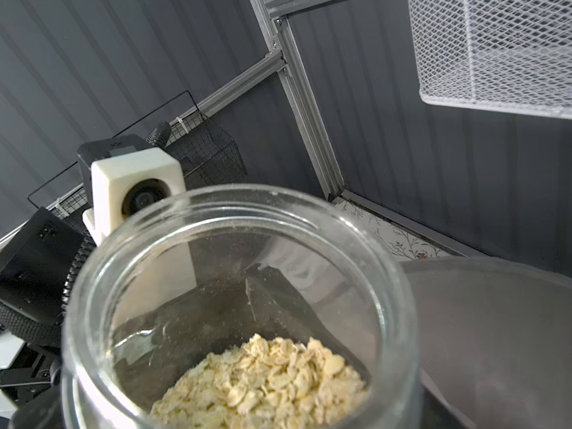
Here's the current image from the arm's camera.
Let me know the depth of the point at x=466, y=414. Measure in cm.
About 35.0 cm.
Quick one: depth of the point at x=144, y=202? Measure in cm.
11.0 cm, roughly.
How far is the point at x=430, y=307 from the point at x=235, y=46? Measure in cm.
roughly 59.8 cm
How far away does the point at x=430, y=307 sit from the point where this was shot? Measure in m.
Estimated at 0.285 m.
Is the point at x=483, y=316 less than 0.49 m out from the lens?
Yep
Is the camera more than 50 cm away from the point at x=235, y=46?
Yep
